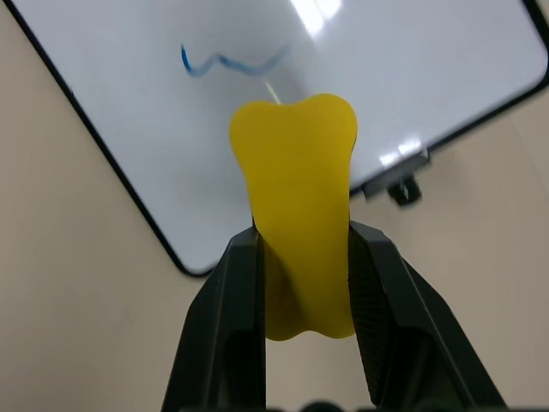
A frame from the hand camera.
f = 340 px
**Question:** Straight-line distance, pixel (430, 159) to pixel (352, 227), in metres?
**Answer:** ~0.092 metres

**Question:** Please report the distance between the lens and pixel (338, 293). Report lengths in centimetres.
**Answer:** ~9.0 centimetres

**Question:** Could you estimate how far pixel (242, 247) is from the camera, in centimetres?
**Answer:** ~7.9 centimetres

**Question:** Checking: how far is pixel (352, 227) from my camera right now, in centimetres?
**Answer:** ~9.0 centimetres

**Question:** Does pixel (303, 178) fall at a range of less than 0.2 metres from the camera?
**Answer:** yes

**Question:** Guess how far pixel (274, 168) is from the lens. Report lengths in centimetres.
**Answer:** ~9.0 centimetres

